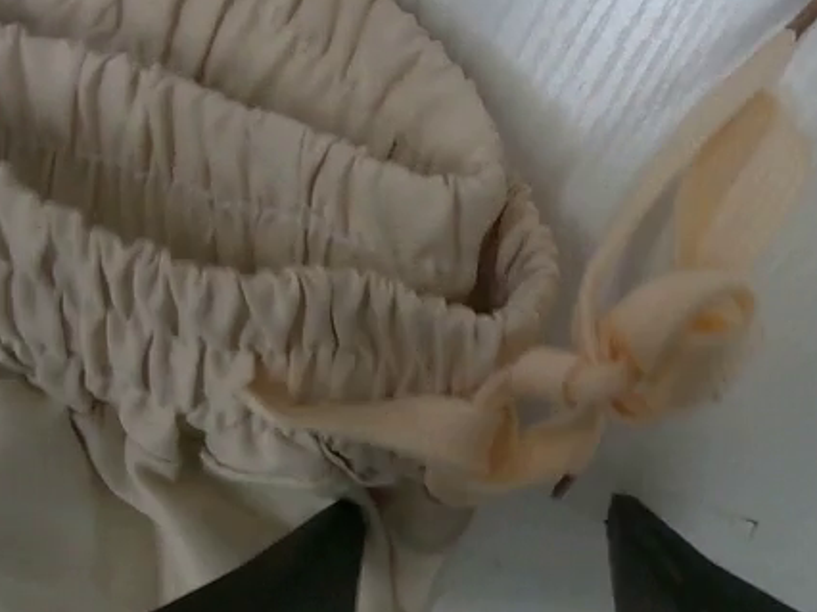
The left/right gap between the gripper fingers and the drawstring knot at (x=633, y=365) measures 0.025 meters right.
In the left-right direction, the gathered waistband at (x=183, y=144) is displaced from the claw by 0.045 meters left.
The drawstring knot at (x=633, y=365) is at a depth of 0.120 meters.
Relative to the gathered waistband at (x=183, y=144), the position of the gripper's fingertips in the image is lower.
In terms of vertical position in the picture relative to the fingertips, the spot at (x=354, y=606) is further down.
